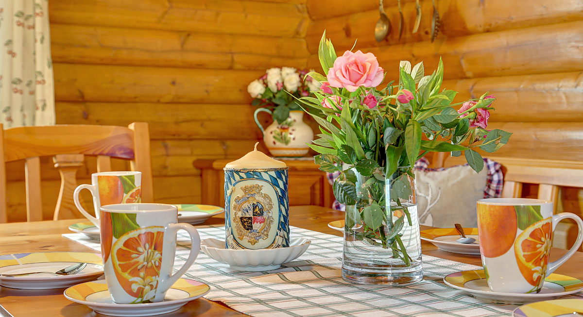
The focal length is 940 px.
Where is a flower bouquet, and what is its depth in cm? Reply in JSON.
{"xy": [387, 153], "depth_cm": 119.8}
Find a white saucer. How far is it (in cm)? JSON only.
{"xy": [254, 255], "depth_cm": 127.7}
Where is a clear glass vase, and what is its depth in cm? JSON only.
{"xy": [383, 230], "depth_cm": 120.7}
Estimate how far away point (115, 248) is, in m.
1.11
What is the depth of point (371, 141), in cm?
121.2
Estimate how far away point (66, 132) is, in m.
1.90
